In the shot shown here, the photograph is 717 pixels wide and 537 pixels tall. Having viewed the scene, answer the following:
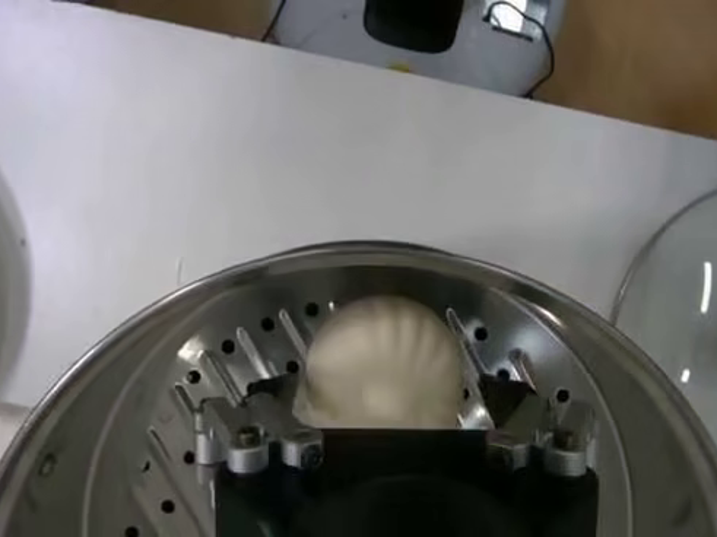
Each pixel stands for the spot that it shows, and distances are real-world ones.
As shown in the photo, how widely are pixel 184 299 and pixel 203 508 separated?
0.14 m

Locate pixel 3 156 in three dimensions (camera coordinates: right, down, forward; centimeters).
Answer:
(-27.6, -8.7, 37.4)

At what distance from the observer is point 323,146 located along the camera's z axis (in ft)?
1.26

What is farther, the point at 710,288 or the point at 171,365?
the point at 710,288

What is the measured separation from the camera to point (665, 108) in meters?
1.12

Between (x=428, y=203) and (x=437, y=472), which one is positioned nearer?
(x=437, y=472)

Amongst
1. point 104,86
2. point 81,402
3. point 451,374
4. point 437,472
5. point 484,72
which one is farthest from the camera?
point 484,72

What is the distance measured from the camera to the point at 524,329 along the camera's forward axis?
0.24m

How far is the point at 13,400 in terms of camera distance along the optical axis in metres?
0.39

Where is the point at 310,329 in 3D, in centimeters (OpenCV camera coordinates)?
(-2.5, 3.1, 24.6)

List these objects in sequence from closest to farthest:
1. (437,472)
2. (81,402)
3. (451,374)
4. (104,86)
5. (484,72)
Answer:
1. (437,472)
2. (81,402)
3. (451,374)
4. (104,86)
5. (484,72)

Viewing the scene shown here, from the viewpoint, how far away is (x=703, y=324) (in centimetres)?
39.4

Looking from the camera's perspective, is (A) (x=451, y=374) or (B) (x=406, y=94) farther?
(B) (x=406, y=94)

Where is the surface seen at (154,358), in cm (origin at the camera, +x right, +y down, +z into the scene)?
(-9.9, 4.4, 23.4)

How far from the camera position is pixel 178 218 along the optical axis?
15.00 inches

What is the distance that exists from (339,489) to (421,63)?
980 millimetres

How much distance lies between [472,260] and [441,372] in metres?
0.07

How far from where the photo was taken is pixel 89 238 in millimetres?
380

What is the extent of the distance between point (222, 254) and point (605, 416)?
0.945ft

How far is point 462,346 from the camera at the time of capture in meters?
0.25

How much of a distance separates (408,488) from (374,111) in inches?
12.41

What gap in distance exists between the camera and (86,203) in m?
0.38
